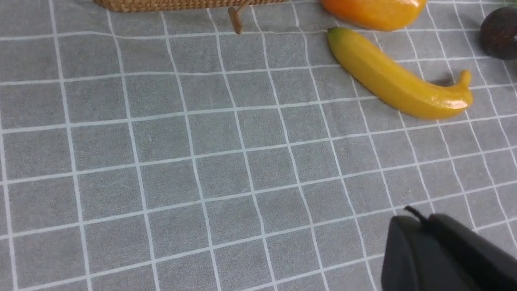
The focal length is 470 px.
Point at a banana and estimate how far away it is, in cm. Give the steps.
Location: (429, 102)
Edges: (334, 56), (471, 104)
Apparent span = √((471 - 334)² + (104 - 56)²) = 145 px
Physical span ≈ 16.0 cm
Depth = focal length · physical span / apparent span = 470 · 16.0 / 145 = 51.9 cm
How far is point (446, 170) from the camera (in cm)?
51.0
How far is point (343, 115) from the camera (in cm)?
48.2
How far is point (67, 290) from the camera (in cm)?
34.0
